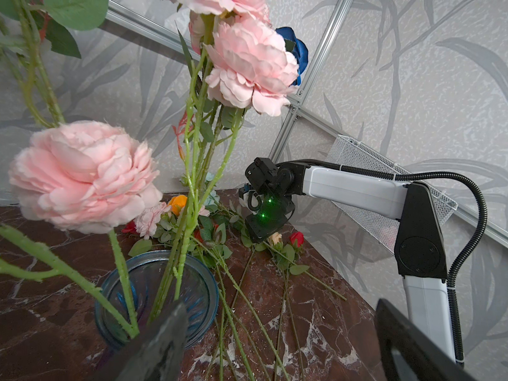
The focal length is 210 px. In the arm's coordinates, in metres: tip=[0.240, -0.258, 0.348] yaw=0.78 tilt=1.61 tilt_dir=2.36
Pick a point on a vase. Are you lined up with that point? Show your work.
Vase: pixel (146, 265)
Where the gripper would land if lowered vertically: below the image
Error right in the image ~ -0.088 m
Error up in the image ~ 0.108 m
Image right, in the arm's axes = (cos(yaw), sin(yaw)) = (cos(0.78), sin(0.78)) = (0.711, 0.703)
Image up, in the arm's axes = (-sin(yaw), cos(yaw)) = (-0.703, 0.711)
Move = error right * image right + error up * image up = -0.088 * (0.711, 0.703) + 0.108 * (-0.703, 0.711) = (-0.138, 0.015) m
Target = tip + move = (0.240, -0.258) + (-0.138, 0.015) = (0.102, -0.243) m
Length of the move = sqrt((-0.138)**2 + 0.015**2) = 0.139 m
Lined up (within 0.02 m)? 0.139 >= 0.02, so no
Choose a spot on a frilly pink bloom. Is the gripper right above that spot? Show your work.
Frilly pink bloom: pixel (83, 175)
Where the gripper would land if lowered vertically: below the image
Error right in the image ~ -0.118 m
Error up in the image ~ 0.052 m
Image right, in the arm's axes = (cos(yaw), sin(yaw)) = (cos(0.78), sin(0.78)) = (0.711, 0.703)
Image up, in the arm's axes = (-sin(yaw), cos(yaw)) = (-0.703, 0.711)
Move = error right * image right + error up * image up = -0.118 * (0.711, 0.703) + 0.052 * (-0.703, 0.711) = (-0.120, -0.046) m
Target = tip + move = (0.240, -0.258) + (-0.120, -0.046) = (0.120, -0.304) m
Length of the move = sqrt((-0.120)**2 + (-0.046)**2) = 0.129 m
Lined up (within 0.02 m)? 0.129 >= 0.02, so no
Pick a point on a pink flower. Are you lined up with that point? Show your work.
Pink flower: pixel (146, 221)
Where the gripper would land if lowered vertically: below the image
Error right in the image ~ -0.173 m
Error up in the image ~ 0.316 m
Image right, in the arm's axes = (cos(yaw), sin(yaw)) = (cos(0.78), sin(0.78)) = (0.711, 0.703)
Image up, in the arm's axes = (-sin(yaw), cos(yaw)) = (-0.703, 0.711)
Move = error right * image right + error up * image up = -0.173 * (0.711, 0.703) + 0.316 * (-0.703, 0.711) = (-0.345, 0.103) m
Target = tip + move = (0.240, -0.258) + (-0.345, 0.103) = (-0.105, -0.155) m
Length of the move = sqrt((-0.345)**2 + 0.103**2) = 0.360 m
Lined up (within 0.02 m)? 0.360 >= 0.02, so no
